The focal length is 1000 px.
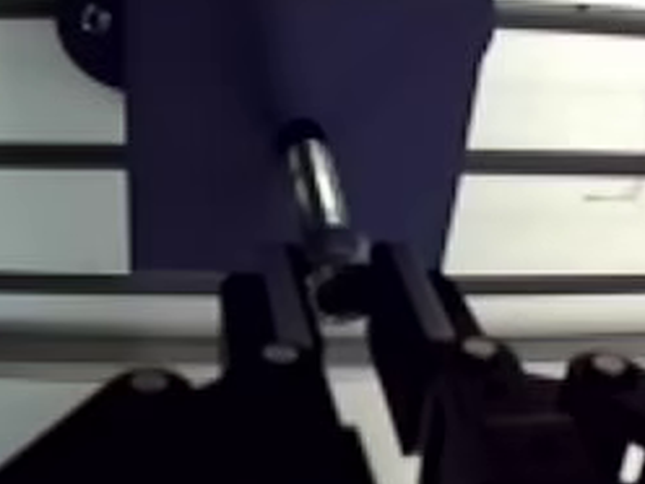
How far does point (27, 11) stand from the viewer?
0.857 feet

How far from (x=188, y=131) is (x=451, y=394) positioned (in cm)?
9.6

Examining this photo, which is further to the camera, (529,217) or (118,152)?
(529,217)

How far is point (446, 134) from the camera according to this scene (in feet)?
0.708

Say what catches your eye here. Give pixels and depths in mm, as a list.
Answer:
- dark block [232, 27]: 195 mm

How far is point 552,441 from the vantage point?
11.5cm

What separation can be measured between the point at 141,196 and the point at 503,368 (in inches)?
4.12

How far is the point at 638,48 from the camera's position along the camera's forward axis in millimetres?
289

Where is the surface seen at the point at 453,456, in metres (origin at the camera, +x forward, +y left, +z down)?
(0.132, -0.018, 0.029)

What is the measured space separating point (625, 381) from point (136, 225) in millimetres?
122

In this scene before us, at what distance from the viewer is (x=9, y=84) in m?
0.272

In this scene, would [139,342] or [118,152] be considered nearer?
[118,152]

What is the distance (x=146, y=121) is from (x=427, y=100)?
5.9 centimetres

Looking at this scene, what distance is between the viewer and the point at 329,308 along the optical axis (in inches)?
7.05

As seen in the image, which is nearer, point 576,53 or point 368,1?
point 368,1

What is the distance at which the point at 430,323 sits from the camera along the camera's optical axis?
15.2cm

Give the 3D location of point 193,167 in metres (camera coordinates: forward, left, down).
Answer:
(0.213, 0.028, -0.016)

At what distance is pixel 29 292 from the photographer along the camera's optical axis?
1.055 feet
